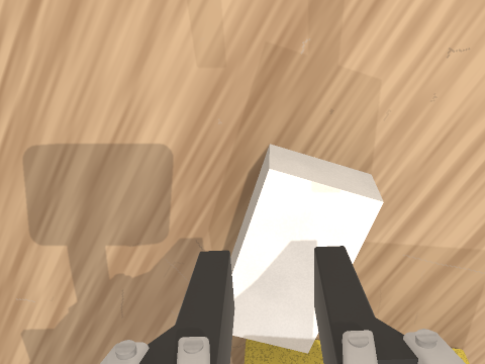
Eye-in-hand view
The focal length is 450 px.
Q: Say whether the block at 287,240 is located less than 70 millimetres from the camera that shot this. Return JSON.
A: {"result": false}
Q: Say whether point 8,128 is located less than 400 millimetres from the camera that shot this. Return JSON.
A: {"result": true}
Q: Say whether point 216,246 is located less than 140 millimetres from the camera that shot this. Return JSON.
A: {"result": false}
